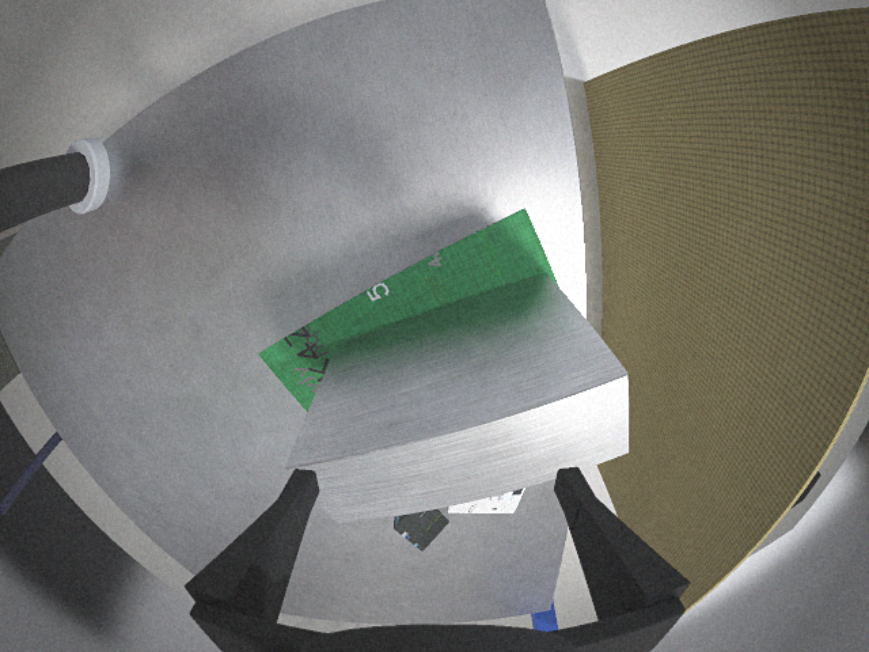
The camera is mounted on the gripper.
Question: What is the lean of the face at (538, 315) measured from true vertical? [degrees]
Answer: 0°

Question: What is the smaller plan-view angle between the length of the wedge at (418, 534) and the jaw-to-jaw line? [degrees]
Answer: 63°

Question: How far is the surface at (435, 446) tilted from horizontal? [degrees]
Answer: 0°

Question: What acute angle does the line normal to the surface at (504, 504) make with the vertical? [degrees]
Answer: 0°

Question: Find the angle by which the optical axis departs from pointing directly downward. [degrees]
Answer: 27°

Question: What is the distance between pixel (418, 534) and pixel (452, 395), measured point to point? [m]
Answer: 0.36 m

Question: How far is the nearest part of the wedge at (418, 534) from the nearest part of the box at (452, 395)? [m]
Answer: 0.19 m

